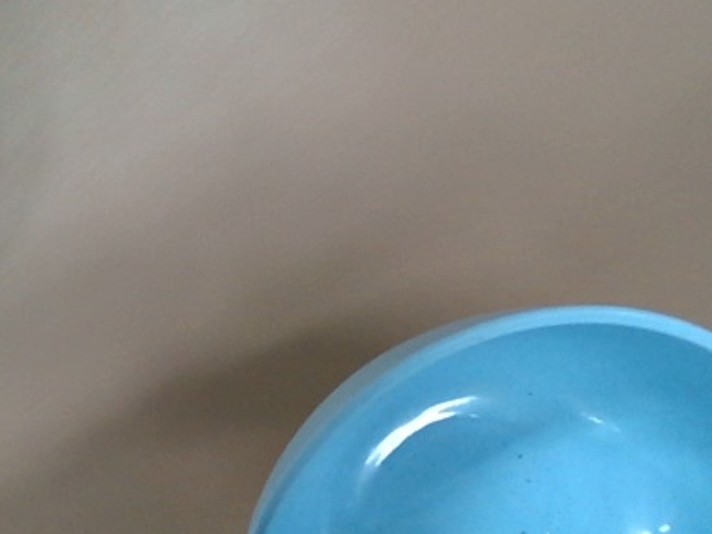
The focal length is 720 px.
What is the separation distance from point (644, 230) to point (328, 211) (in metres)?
0.140

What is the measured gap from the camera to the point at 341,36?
0.282 m

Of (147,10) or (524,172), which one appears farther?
(524,172)

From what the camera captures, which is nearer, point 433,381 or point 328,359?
point 433,381

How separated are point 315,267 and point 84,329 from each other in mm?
96

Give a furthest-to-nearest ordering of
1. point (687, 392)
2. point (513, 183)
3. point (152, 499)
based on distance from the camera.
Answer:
point (513, 183)
point (152, 499)
point (687, 392)

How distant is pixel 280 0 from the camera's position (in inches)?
10.84

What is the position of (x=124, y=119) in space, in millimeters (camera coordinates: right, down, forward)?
(-87, -56, 268)

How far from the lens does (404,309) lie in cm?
30.4

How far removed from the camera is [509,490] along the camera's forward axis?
0.180 m

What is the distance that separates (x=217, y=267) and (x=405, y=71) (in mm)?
106

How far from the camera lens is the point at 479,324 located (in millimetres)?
139

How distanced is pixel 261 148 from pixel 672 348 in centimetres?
17.7

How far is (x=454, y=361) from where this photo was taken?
6.53 inches

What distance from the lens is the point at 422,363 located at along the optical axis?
0.133m

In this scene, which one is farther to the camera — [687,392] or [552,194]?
[552,194]

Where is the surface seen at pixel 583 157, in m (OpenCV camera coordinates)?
(0.094, -0.045, 0.313)

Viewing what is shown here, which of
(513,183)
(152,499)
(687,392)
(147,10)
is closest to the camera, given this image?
(687,392)

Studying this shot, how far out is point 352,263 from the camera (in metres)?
0.296

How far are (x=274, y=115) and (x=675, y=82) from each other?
168mm

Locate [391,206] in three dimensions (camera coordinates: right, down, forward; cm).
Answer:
(1.4, -2.4, 29.6)

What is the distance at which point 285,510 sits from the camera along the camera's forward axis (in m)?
0.161

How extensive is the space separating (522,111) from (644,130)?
0.181 feet
